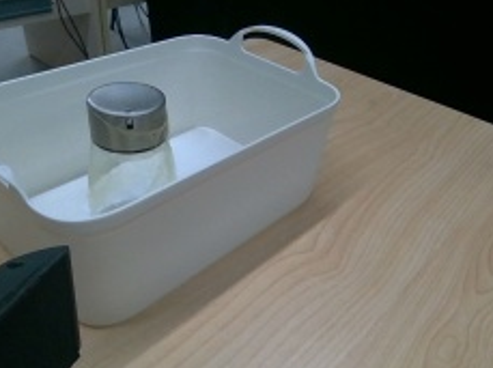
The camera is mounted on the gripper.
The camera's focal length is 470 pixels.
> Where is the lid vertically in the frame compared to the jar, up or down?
Up
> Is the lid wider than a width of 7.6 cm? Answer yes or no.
No
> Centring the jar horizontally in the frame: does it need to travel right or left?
Right
